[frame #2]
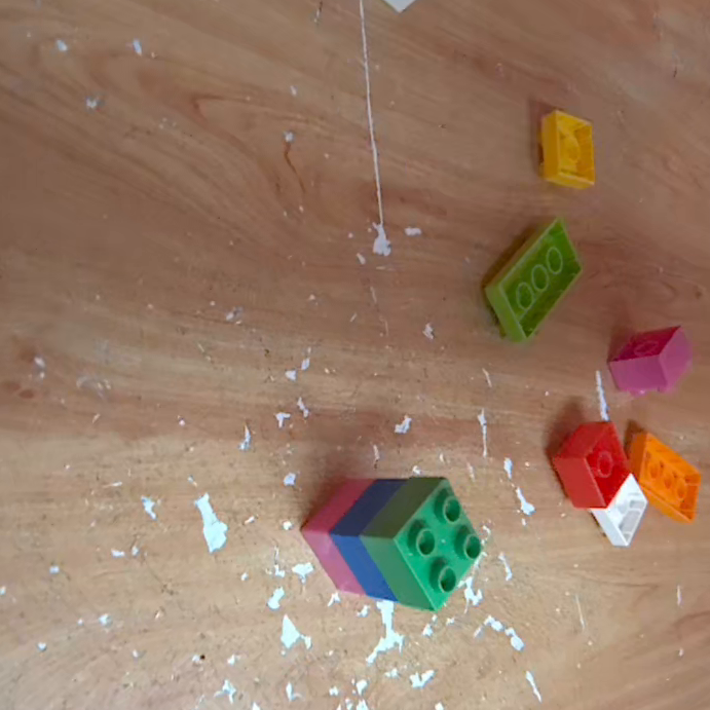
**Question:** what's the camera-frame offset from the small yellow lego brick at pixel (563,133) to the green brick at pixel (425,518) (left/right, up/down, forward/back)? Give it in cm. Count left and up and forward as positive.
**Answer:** [+9.5, -18.3, -13.4]

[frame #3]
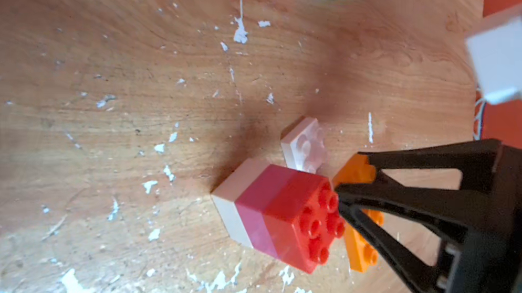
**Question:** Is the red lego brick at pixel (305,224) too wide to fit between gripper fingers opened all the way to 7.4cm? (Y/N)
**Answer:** N

